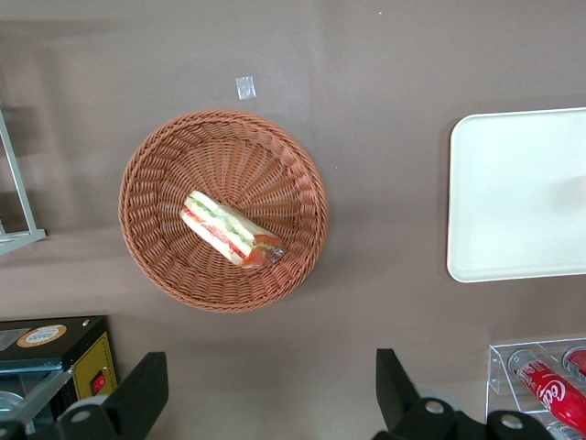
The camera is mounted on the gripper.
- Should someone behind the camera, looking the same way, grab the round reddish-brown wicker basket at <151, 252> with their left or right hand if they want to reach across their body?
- right
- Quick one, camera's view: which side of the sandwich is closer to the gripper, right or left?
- right
